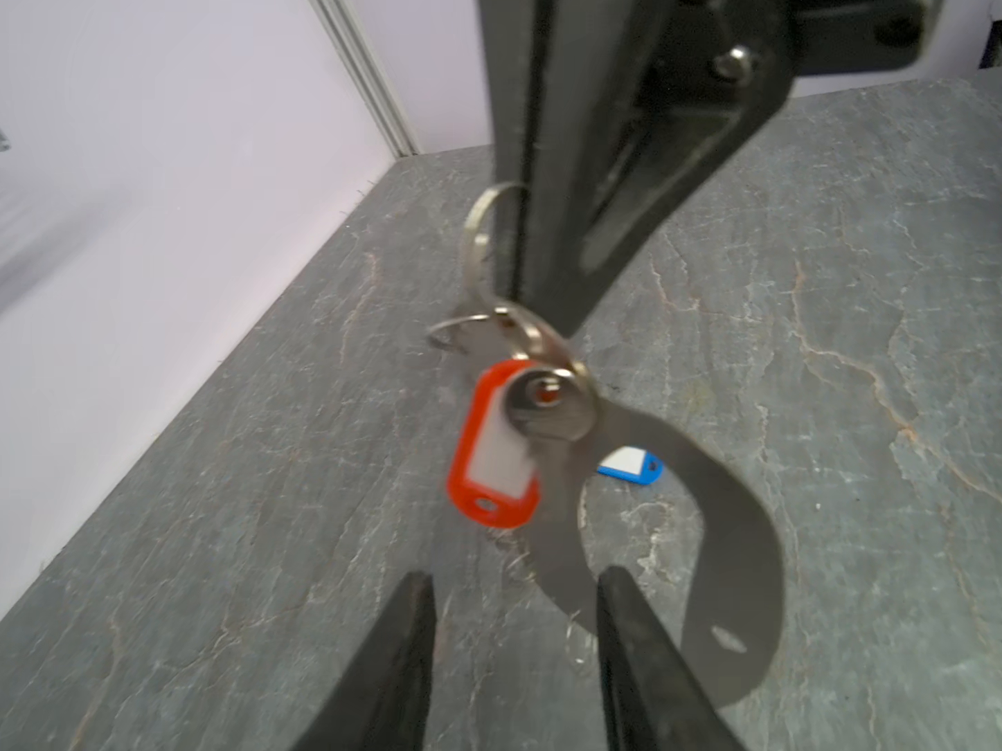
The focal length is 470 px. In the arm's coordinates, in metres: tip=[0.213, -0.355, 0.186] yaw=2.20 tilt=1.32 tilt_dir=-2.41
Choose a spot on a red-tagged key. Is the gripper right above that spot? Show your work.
Red-tagged key: pixel (494, 481)
Where the gripper would land: (646, 750)
Offset right in the image: about 0.002 m
Offset up in the image: about 0.022 m
Image right, in the arm's axes = (cos(yaw), sin(yaw)) = (cos(2.20), sin(2.20)) = (-0.589, 0.808)
Image up, in the arm's axes = (-sin(yaw), cos(yaw)) = (-0.808, -0.589)
Move = offset right * image right + offset up * image up = 0.002 * (-0.589, 0.808) + 0.022 * (-0.808, -0.589) = (-0.019, -0.011) m
Target = tip + move = (0.213, -0.355) + (-0.019, -0.011) = (0.194, -0.366) m
Length of the move = sqrt((-0.019)^2 + (-0.011)^2) = 0.022 m
Lined up (within 0.02 m)? 0.022 >= 0.02, so no
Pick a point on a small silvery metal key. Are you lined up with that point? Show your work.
Small silvery metal key: pixel (546, 426)
Where the gripper would land: (646, 750)
Offset right in the image: about 0.018 m (measured in the arm's xy plane; from this camera angle, the point appears left of the landing spot)
Offset up in the image: about 0.023 m
Image right, in the arm's axes = (cos(yaw), sin(yaw)) = (cos(2.20), sin(2.20)) = (-0.589, 0.808)
Image up, in the arm's axes = (-sin(yaw), cos(yaw)) = (-0.808, -0.589)
Move = offset right * image right + offset up * image up = 0.018 * (-0.589, 0.808) + 0.023 * (-0.808, -0.589) = (-0.029, 0.001) m
Target = tip + move = (0.213, -0.355) + (-0.029, 0.001) = (0.184, -0.354) m
Length of the move = sqrt((-0.029)^2 + 0.001^2) = 0.029 m
Lined up (within 0.02 m)? 0.029 >= 0.02, so no
